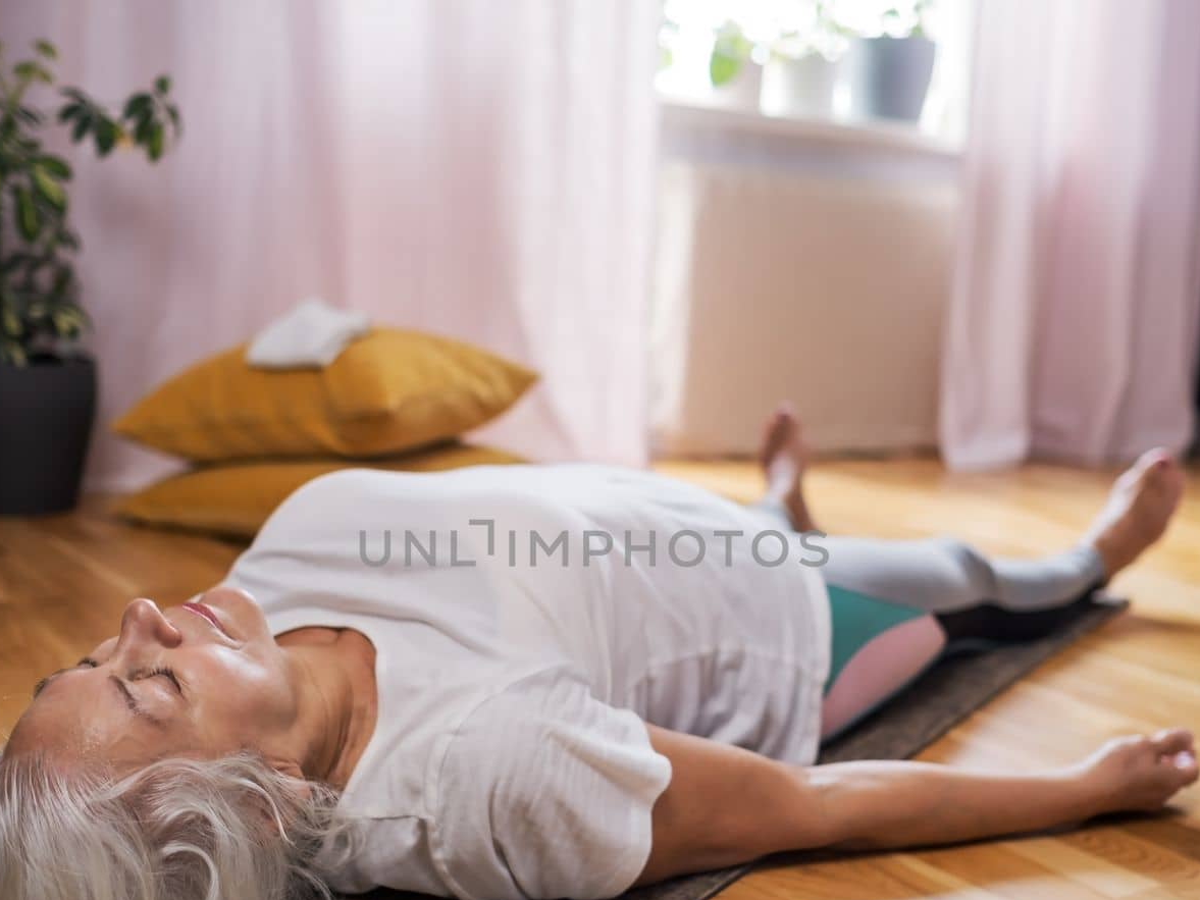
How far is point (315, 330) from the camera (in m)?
2.395
